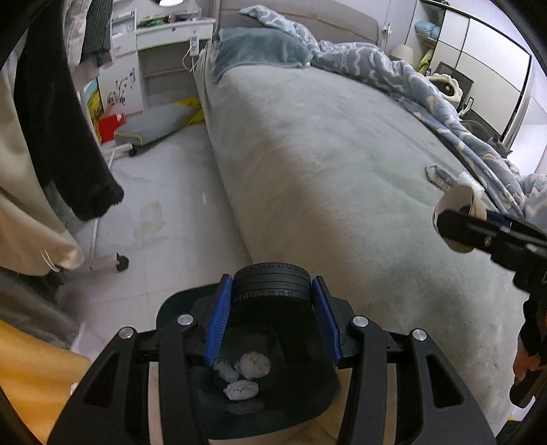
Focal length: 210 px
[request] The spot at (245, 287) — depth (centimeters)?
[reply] 10.5 cm
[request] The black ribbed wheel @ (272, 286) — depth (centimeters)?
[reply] 10.3 cm
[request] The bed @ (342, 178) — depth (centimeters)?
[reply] 23.8 cm
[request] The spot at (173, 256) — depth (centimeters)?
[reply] 59.9 cm
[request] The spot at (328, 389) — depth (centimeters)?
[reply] 22.3 cm
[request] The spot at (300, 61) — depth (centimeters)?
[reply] 68.6 cm
